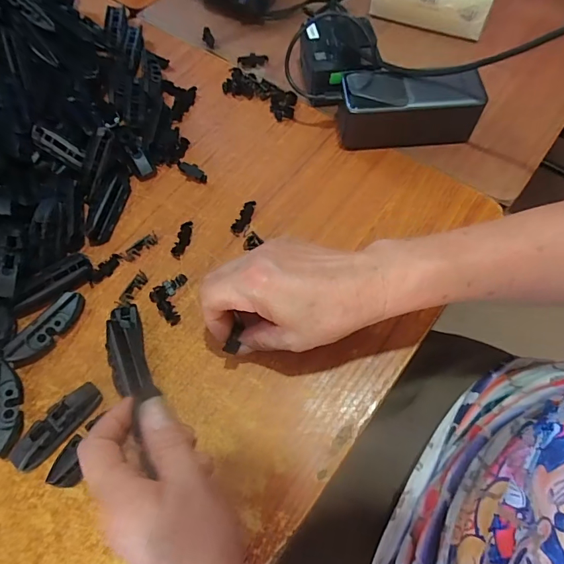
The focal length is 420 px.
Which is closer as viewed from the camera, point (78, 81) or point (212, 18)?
point (78, 81)

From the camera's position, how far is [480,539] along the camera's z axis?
0.264m

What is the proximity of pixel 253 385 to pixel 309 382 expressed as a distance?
0.044 metres

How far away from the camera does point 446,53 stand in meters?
0.503

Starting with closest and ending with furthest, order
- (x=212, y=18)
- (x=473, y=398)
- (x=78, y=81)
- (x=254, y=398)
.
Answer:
(x=254, y=398) → (x=473, y=398) → (x=78, y=81) → (x=212, y=18)

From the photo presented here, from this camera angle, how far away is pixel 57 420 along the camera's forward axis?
1.016 feet

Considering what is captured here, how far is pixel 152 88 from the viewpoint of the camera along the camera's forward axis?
45.2 cm

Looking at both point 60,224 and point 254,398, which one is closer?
point 254,398

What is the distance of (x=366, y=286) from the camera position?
266 millimetres

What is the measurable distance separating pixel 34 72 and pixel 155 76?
0.131 m

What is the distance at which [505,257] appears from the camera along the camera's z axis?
271 mm

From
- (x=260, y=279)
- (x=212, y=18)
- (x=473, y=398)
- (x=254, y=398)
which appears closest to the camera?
(x=260, y=279)

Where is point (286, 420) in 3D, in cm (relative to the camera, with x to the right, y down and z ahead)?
(0.4, 10.4, 31.7)

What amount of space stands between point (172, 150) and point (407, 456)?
1.275ft

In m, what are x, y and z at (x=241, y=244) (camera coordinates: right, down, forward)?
(-0.037, -0.034, 0.385)

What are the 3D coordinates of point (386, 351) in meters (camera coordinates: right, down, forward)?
(0.084, 0.056, 0.338)

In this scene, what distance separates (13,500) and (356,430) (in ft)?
0.832

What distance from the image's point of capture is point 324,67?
41.5cm

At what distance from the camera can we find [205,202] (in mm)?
407

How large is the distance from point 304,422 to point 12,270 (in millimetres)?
265

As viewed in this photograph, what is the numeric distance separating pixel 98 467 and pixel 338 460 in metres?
0.162

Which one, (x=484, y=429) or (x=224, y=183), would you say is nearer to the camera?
(x=484, y=429)

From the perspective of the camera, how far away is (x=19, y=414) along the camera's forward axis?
325 millimetres
